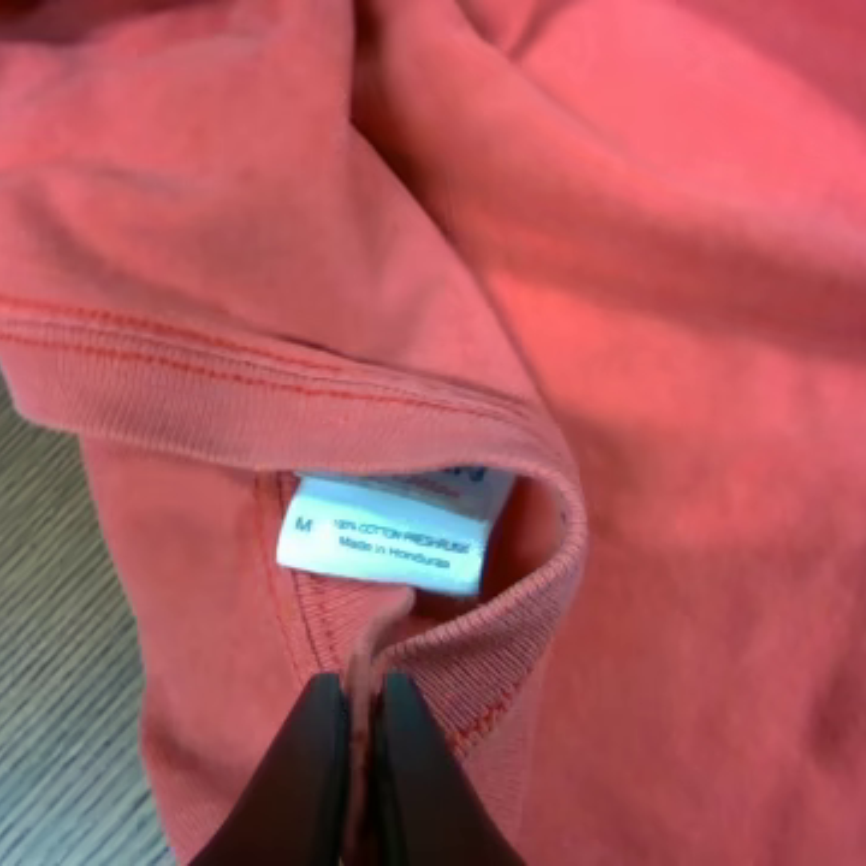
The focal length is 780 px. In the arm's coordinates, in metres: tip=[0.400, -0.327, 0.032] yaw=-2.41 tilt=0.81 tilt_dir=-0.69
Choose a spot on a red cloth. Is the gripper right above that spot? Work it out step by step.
Red cloth: at (686, 256)
Spot straight below the gripper: (396, 712)
Offset right in the picture: about 0.053 m
Offset up in the picture: about 0.076 m
Picture right, in the arm's axes = (cos(yaw), sin(yaw)) = (cos(-2.41), sin(-2.41)) = (-0.744, -0.668)
Picture up, in the arm's axes = (-sin(yaw), cos(yaw)) = (0.668, -0.744)
Move = offset right * picture right + offset up * picture up = 0.053 * (-0.744, -0.668) + 0.076 * (0.668, -0.744) = (0.011, -0.092) m
Target = tip + move = (0.400, -0.327) + (0.011, -0.092) = (0.411, -0.419) m
Length of the move = sqrt(0.011^2 + (-0.092)^2) = 0.093 m
Lined up (within 0.02 m)? 0.093 >= 0.02, so no
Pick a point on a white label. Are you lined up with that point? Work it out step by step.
White label: at (376, 528)
Spot straight below the gripper: (396, 712)
Offset right in the picture: about -0.002 m
Offset up in the picture: about 0.027 m
Picture right, in the arm's axes = (cos(yaw), sin(yaw)) = (cos(-2.41), sin(-2.41)) = (-0.744, -0.668)
Picture up, in the arm's axes = (-sin(yaw), cos(yaw)) = (0.668, -0.744)
Move = offset right * picture right + offset up * picture up = -0.002 * (-0.744, -0.668) + 0.027 * (0.668, -0.744) = (0.020, -0.019) m
Target = tip + move = (0.400, -0.327) + (0.020, -0.019) = (0.420, -0.346) m
Length of the move = sqrt(0.020^2 + (-0.019)^2) = 0.028 m
Lined up (within 0.02 m)? 0.028 >= 0.02, so no
